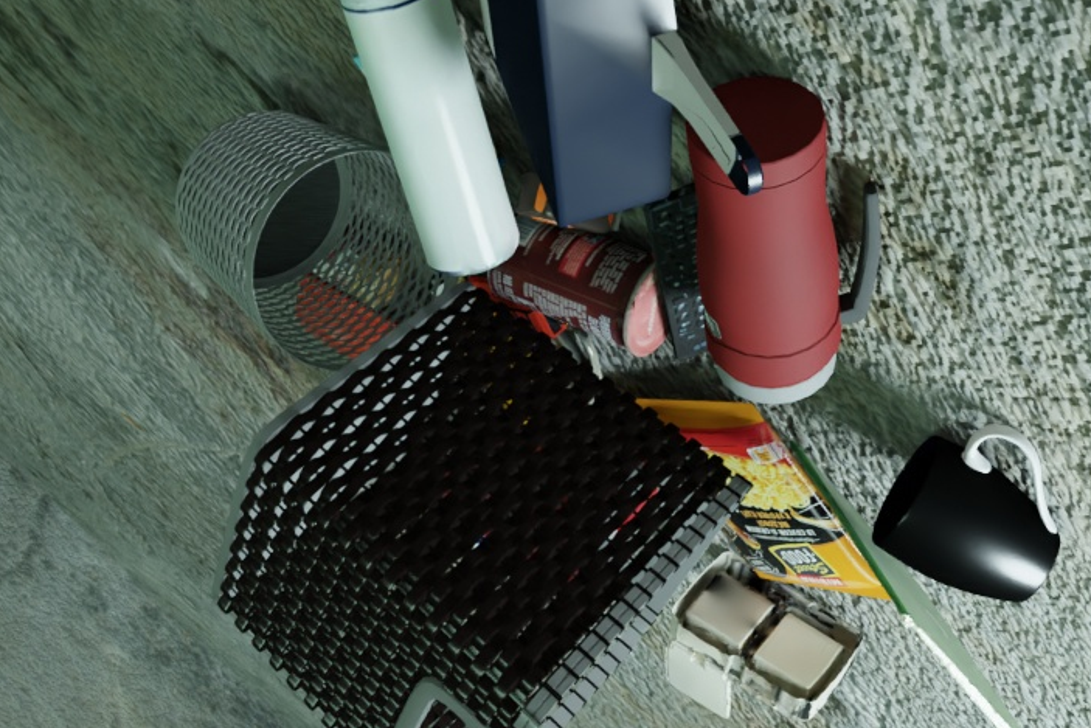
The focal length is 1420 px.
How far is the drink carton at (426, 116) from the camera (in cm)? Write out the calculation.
Edge pixels: (422, 36), (464, 176)
Physical size across the view ≈ 10.0 cm
Apparent size = √((464 - 422)² + (176 - 36)²) = 146 px
Distance = focal length × physical size / apparent size = 1420 × 10.0 / 146 = 97.3 cm
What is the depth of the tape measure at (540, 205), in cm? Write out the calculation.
Edge pixels: (517, 198), (620, 220)
Physical size across the view ≈ 7.1 cm
Apparent size = √((620 - 517)² + (220 - 198)²) = 105 px
Distance = focal length × physical size / apparent size = 1420 × 7.1 / 105 = 96.0 cm
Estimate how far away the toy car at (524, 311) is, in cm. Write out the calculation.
Edge pixels: (470, 275), (569, 338)
Physical size across the view ≈ 8.9 cm
Apparent size = √((569 - 470)² + (338 - 275)²) = 117 px
Distance = focal length × physical size / apparent size = 1420 × 8.9 / 117 = 108.0 cm
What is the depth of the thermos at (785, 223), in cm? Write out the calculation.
Edge pixels: (773, 76), (804, 399)
Physical size across the view ≈ 19.0 cm
Apparent size = √((804 - 773)² + (399 - 76)²) = 324 px
Distance = focal length × physical size / apparent size = 1420 × 19.0 / 324 = 83.3 cm
